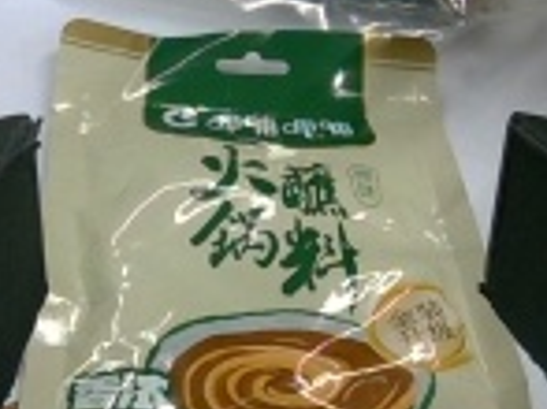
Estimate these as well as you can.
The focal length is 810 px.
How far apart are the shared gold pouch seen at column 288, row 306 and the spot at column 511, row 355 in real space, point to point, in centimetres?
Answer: 5.8 cm
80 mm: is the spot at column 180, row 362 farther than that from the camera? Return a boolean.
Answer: True
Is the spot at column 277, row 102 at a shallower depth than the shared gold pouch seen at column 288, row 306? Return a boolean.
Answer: False
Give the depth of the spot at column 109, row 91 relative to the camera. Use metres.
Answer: 0.257 m
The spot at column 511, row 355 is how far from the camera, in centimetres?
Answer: 20.9 cm
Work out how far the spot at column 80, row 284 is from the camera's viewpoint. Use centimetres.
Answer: 20.6 cm
